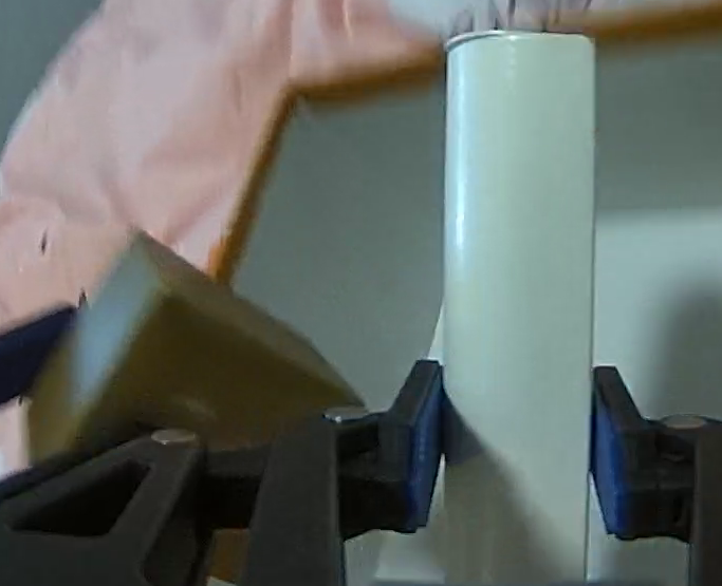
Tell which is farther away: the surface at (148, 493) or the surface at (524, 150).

the surface at (524, 150)

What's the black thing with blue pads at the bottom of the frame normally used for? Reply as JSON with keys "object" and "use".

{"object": "robot gripper", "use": "grasping and holding objects"}

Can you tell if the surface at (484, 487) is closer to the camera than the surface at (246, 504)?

nope

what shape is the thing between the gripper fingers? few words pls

A tall, smooth cylinder

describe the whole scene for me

A black gripper with blue inner pads is closed around a pale, upright cylinder. To the left there's a blurry yellowish-brown block-like object with a lighter face. Behind them is a pale surface with an orange-brown border, and some wrinkled pink material at the upper left.

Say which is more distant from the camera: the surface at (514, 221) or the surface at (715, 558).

the surface at (514, 221)

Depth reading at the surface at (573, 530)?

about 117 millimetres

